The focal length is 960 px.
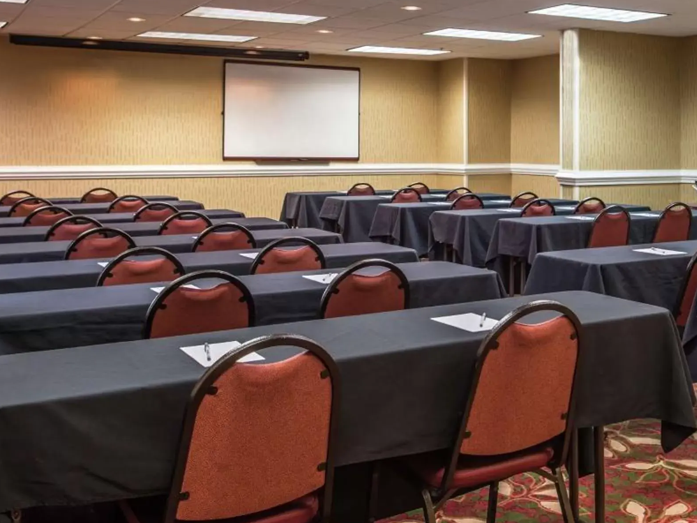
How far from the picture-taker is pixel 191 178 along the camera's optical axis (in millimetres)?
13816

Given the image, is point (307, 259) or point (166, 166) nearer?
point (307, 259)

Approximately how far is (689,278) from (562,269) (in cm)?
69

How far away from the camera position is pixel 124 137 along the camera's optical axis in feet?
44.1

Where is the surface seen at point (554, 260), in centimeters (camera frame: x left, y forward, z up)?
(-111, 511, 0)

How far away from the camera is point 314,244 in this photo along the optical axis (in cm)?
494

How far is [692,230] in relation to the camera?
25.5ft

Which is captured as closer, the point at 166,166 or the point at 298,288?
the point at 298,288

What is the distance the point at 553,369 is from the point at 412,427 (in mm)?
414

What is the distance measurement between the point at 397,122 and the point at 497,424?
12841 millimetres

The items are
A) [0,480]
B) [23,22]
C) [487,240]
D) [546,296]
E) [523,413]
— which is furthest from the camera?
[23,22]

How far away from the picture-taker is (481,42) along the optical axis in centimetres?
1235

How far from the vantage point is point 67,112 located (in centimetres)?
1306

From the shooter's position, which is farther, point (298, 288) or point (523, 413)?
point (298, 288)

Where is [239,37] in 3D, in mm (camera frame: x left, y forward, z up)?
(1318, 12307, 2768)

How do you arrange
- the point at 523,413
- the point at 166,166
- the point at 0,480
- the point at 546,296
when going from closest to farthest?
the point at 0,480
the point at 523,413
the point at 546,296
the point at 166,166

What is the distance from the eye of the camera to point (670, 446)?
2994mm

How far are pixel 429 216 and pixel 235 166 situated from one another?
557cm

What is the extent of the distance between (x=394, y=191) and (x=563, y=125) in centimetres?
288

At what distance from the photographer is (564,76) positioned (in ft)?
36.3

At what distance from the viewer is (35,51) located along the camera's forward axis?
12.8 m

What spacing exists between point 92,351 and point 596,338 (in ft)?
4.71

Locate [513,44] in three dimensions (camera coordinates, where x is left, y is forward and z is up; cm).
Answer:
(-216, 1255, 283)
